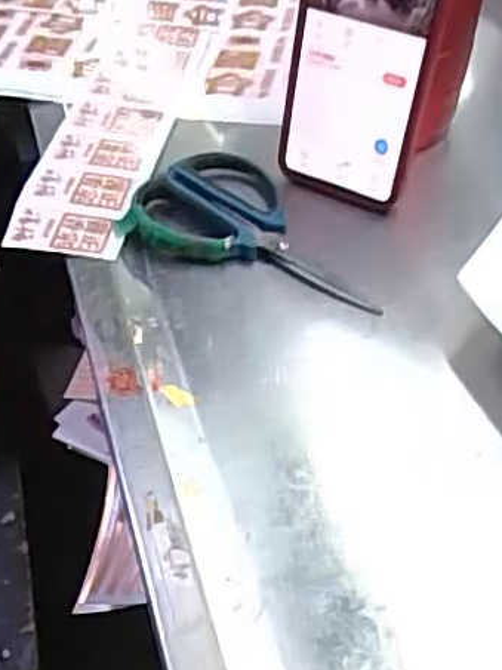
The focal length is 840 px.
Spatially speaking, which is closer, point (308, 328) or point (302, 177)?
point (308, 328)

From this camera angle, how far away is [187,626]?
0.33 m

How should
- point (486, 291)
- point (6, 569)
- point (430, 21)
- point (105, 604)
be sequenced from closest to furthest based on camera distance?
point (486, 291) → point (430, 21) → point (105, 604) → point (6, 569)

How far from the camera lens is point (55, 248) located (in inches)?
19.88

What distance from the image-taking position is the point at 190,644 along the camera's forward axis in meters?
0.33

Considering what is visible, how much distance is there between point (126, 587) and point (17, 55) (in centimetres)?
40.3

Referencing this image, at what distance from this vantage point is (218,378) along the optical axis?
43.9cm

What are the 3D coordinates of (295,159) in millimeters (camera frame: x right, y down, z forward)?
(27, -104, 538)

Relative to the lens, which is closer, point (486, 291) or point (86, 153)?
point (486, 291)

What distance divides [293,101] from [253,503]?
0.856ft

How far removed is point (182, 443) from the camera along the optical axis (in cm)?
40.5

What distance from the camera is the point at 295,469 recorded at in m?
0.39

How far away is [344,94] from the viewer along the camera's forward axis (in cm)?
51.0

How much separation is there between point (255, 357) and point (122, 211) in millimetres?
141

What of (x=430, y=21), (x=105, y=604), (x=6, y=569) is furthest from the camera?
(x=6, y=569)

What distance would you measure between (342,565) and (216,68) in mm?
416

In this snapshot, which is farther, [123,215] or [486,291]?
[123,215]

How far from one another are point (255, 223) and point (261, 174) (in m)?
0.05

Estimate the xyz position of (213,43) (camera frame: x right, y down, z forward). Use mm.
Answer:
(-28, -213, 673)

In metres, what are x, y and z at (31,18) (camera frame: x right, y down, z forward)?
(-0.171, -0.241, 0.700)

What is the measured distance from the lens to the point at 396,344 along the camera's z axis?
0.45m

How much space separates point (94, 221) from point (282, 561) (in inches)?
9.81

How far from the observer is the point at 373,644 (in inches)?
12.98
